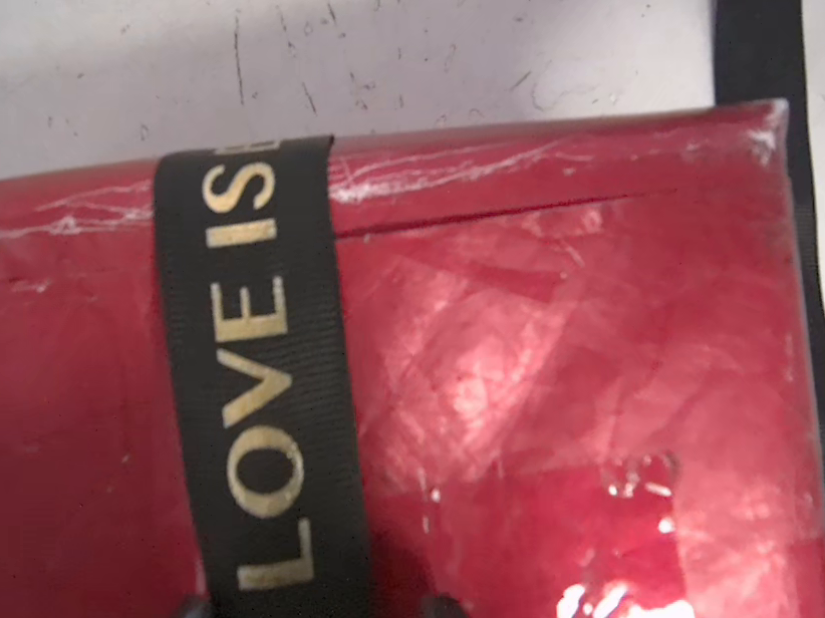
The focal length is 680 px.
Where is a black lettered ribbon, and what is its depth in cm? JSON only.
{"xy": [247, 250], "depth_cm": 9.2}
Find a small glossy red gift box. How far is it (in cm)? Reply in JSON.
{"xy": [581, 383], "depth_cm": 9.3}
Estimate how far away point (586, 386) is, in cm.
9.3
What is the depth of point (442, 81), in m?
0.17
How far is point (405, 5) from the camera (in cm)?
17.0
